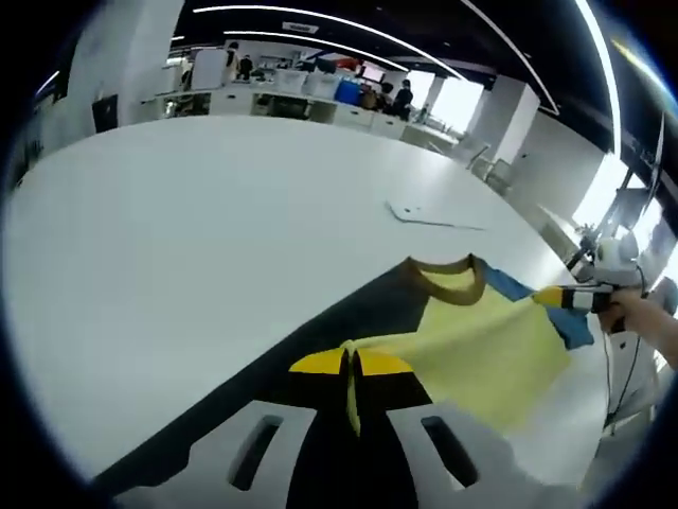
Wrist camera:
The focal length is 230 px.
The camera sees the white table seen at (212, 233) at a depth of 20.1 cm.
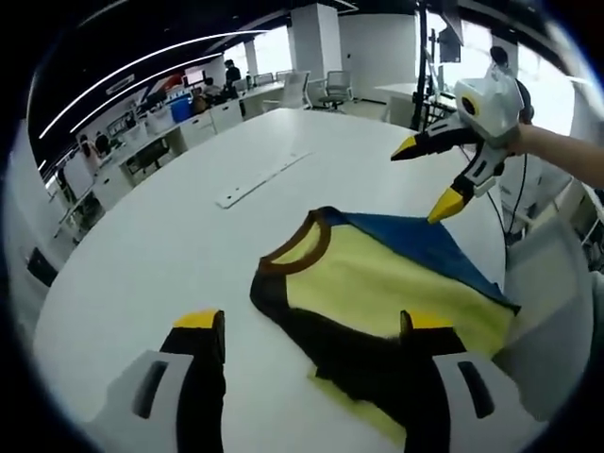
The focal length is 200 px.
The camera sees the white desk seen at (160, 245) at a depth of 35.8 cm.
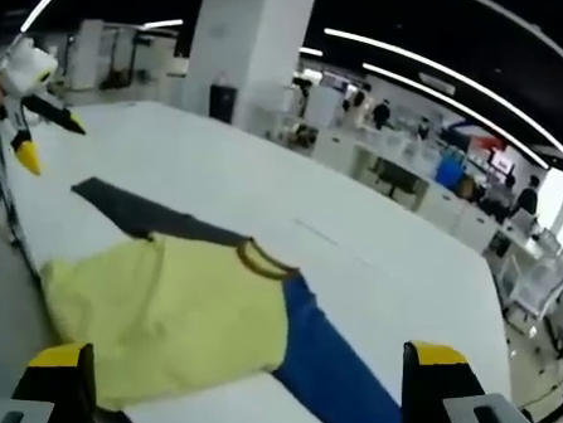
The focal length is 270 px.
The camera sees the large rounded smooth table seen at (378, 267) at a depth of 62.0 cm.
